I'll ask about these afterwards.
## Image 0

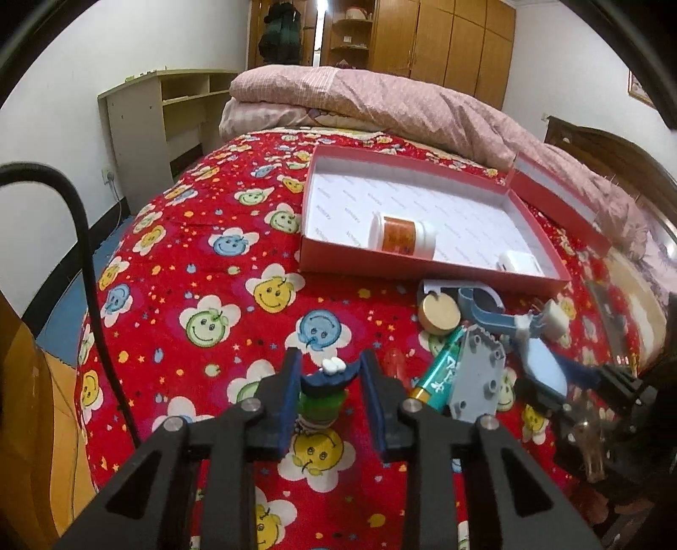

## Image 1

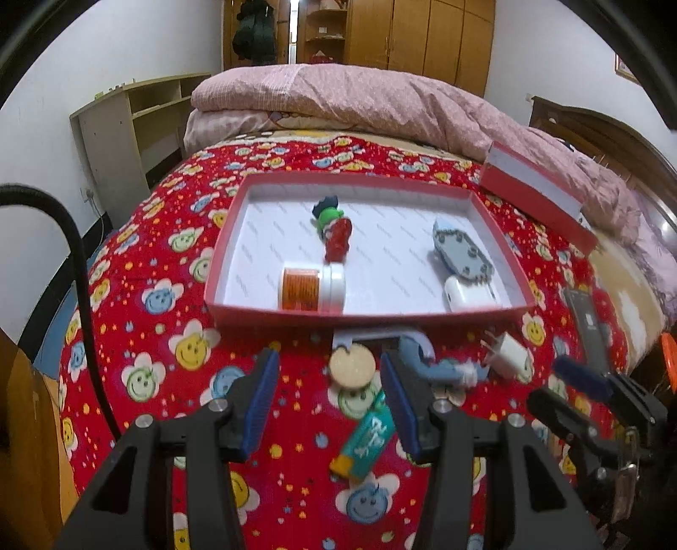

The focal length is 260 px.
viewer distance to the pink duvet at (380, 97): 0.575 meters
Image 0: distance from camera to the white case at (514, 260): 0.202 meters
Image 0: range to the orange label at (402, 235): 0.169 meters
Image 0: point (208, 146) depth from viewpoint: 1.755 meters
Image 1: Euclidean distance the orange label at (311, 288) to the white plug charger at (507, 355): 0.159 meters
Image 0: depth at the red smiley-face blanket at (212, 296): 0.168 meters
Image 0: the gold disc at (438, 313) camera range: 0.165 meters
